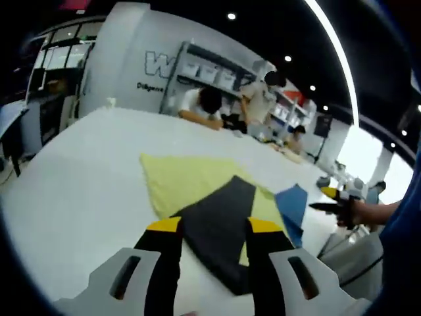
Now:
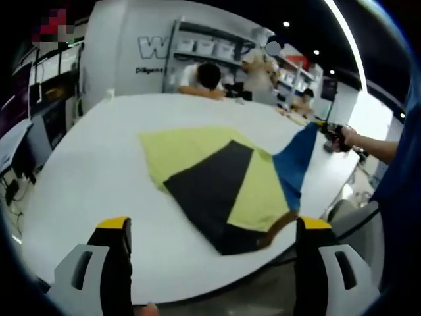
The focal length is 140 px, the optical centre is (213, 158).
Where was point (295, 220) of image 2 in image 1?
hidden
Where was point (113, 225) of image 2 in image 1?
on the gripper
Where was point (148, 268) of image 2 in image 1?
out of view
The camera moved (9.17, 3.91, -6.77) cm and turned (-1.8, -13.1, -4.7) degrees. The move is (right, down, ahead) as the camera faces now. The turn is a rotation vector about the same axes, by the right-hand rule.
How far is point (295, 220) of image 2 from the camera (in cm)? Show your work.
Match in image 1: hidden, so can't triangulate
Estimated depth: about 25.7 cm
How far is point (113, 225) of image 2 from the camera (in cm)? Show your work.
Match in image 1: it moves with the camera, so can't triangulate
Estimated depth: about 7.6 cm
